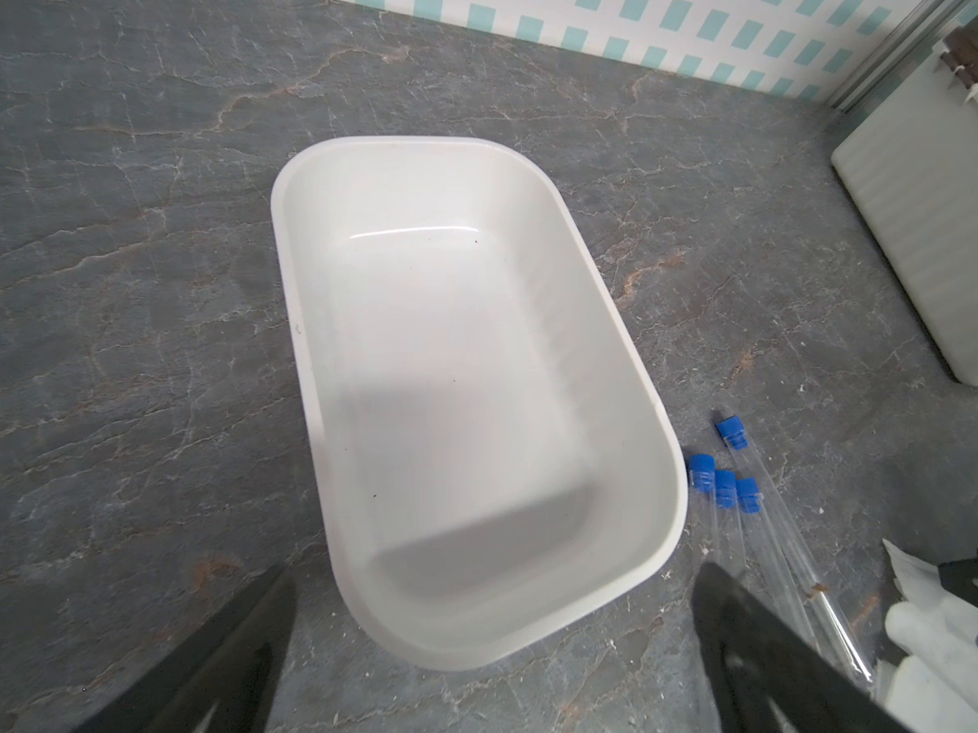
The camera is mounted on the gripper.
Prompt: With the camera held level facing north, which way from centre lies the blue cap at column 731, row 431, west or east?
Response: East

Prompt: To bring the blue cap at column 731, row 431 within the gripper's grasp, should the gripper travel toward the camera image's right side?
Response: Yes

